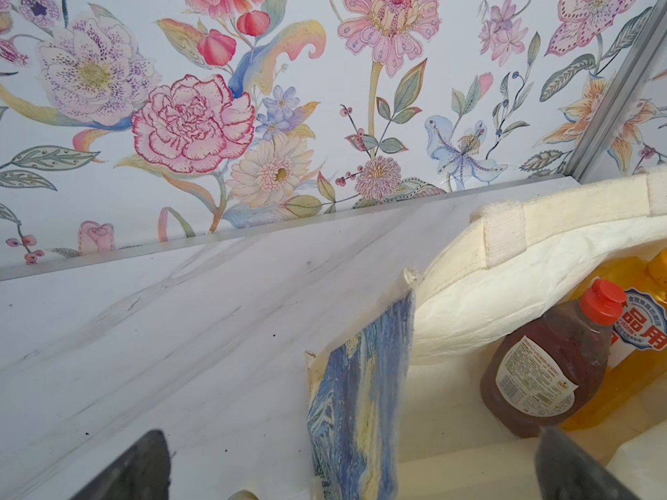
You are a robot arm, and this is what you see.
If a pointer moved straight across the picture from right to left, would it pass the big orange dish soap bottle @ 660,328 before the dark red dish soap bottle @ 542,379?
yes
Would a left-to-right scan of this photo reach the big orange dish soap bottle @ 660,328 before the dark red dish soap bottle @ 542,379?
no
